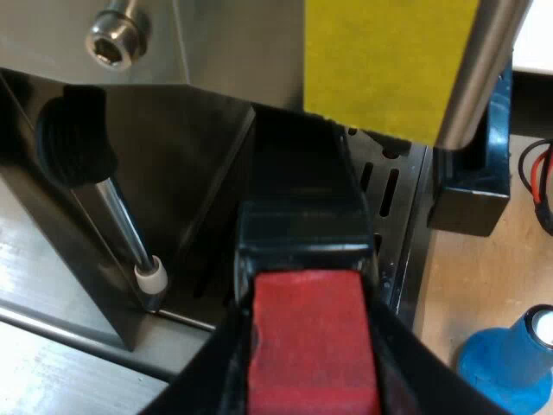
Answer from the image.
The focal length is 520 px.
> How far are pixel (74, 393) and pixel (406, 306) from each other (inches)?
I'd say 6.5 in.
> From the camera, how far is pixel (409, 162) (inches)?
12.6 in from the camera.
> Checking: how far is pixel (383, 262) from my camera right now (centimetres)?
Maybe 27.9 cm.
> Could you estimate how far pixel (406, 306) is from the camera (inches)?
It's 10.5 in away.
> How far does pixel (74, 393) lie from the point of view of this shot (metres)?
It's about 0.243 m away.
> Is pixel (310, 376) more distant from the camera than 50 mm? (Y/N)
Y
